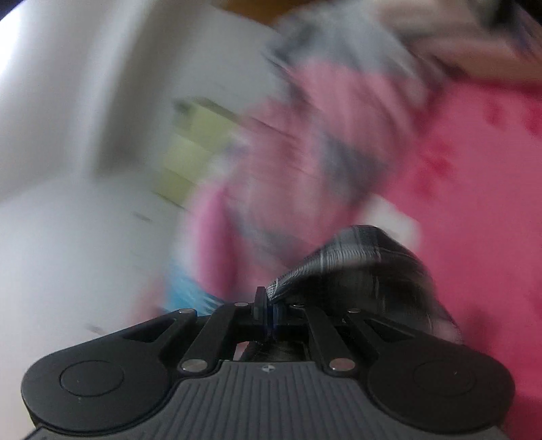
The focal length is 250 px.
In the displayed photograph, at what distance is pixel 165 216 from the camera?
90.55 inches

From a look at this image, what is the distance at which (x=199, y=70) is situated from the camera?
6.960 ft

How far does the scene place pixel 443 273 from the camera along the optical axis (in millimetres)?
225

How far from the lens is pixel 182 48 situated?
2.006m

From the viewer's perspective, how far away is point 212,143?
2108 mm

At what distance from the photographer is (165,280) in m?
1.760

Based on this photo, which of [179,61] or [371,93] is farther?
[179,61]

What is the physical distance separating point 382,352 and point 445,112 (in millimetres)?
467

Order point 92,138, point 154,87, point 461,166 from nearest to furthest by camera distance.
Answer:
1. point 461,166
2. point 92,138
3. point 154,87

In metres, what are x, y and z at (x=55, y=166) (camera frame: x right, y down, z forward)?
(-2.123, -0.627, 1.805)

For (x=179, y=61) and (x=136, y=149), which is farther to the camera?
(x=136, y=149)

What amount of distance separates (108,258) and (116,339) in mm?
1941

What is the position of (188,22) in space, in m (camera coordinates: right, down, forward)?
(-0.821, -2.109, 1.843)

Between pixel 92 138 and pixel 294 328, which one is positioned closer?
pixel 294 328

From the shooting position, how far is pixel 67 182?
190.5 centimetres

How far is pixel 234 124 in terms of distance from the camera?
2.040m

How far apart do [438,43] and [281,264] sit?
0.596m

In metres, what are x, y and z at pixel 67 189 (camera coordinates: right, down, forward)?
(-1.920, -0.382, 1.846)

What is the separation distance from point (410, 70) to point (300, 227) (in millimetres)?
444

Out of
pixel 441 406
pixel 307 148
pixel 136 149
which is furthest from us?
pixel 136 149

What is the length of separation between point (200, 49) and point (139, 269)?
6.979ft

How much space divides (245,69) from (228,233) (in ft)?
6.599

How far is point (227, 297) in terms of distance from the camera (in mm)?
764
